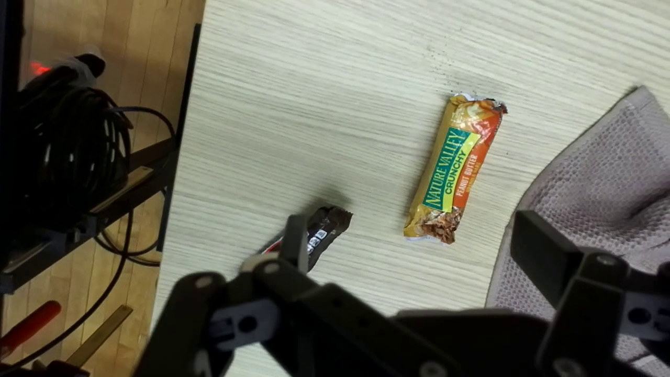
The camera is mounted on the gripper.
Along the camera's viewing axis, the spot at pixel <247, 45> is 29.9 centimeters out.
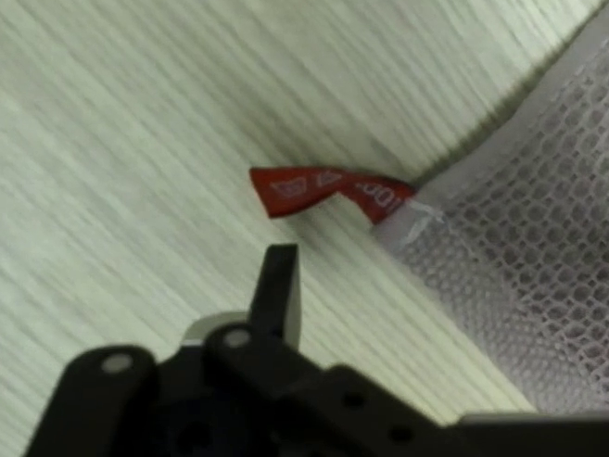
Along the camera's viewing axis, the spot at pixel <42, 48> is 15.6 centimeters out.
